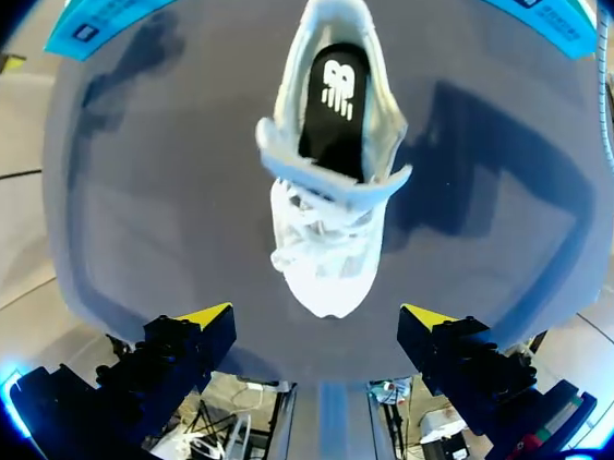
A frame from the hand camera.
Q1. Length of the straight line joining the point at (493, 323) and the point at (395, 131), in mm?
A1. 362 mm

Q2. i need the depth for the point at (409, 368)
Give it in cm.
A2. 28.9 cm

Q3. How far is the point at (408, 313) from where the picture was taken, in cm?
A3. 9.5 cm

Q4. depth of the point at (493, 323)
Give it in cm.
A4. 26.1 cm

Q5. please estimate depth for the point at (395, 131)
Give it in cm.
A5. 11.5 cm

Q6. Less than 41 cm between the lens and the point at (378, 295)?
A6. yep

